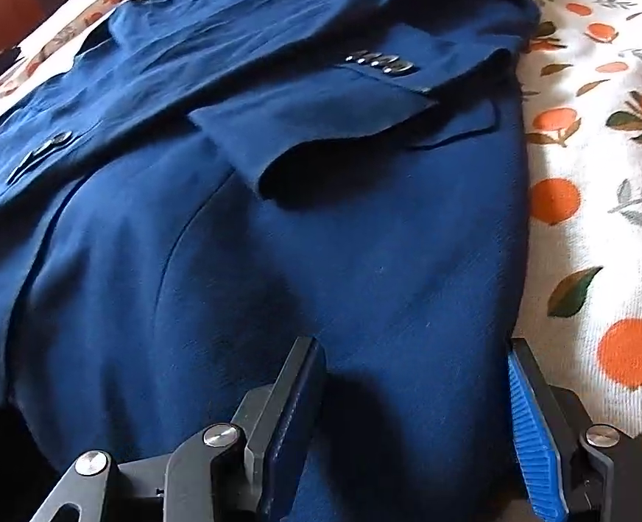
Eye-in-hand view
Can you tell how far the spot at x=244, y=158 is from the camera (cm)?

17 cm.

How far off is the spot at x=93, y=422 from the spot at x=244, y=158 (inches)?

4 in.

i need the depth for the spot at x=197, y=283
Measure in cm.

15 cm.

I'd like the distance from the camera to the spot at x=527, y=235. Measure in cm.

14 cm.

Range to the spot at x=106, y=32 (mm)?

398 mm.

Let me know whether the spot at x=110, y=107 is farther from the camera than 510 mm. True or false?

False.

